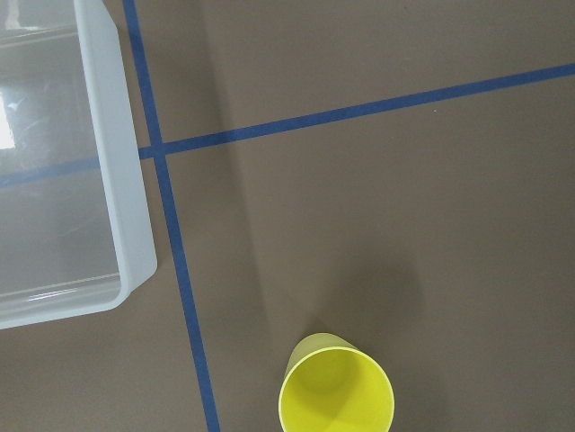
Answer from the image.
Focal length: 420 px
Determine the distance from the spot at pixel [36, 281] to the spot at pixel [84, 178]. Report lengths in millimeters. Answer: around 95 mm
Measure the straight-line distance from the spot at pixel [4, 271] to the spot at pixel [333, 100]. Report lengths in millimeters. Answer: around 315 mm
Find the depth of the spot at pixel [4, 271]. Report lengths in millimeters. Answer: around 350 mm
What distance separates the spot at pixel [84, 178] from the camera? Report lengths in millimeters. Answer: around 354 mm
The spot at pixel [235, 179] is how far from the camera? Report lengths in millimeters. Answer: around 360 mm
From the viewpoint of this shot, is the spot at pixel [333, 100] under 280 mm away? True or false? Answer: false
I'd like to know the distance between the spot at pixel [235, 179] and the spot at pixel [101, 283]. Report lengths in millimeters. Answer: around 142 mm
